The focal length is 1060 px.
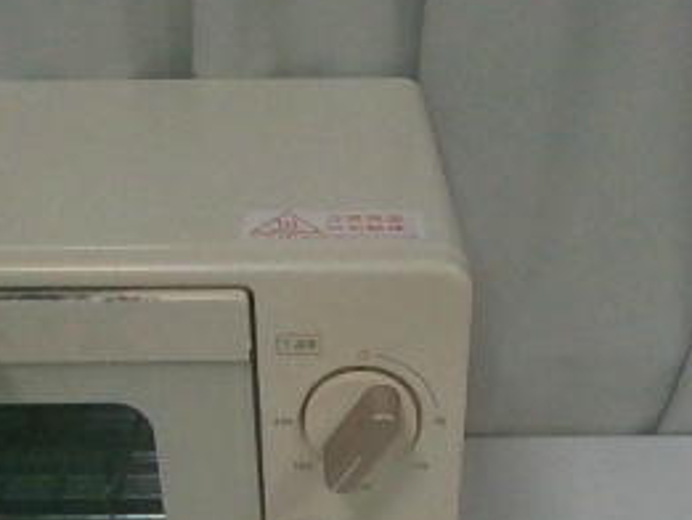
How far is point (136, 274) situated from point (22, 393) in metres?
0.05

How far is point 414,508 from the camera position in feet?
1.10

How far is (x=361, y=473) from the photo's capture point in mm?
310

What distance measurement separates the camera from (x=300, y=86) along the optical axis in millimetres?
468

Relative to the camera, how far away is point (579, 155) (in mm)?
503

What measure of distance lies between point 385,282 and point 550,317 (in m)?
0.26

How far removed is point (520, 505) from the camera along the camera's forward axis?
52.9cm

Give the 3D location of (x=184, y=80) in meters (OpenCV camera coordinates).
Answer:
(-0.071, -0.078, 0.475)

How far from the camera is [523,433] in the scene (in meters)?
0.58

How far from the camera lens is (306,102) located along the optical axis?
44.7 cm

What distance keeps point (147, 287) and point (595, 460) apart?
1.111ft

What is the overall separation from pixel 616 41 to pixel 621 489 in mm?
224

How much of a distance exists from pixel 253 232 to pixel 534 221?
0.755 ft

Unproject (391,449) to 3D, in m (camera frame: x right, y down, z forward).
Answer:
(0.014, 0.059, 0.324)

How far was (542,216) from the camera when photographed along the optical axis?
517mm

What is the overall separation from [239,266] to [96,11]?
0.21m

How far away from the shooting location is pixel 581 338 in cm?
55.3

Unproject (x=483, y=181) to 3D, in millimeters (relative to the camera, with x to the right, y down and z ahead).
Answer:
(65, -36, 505)
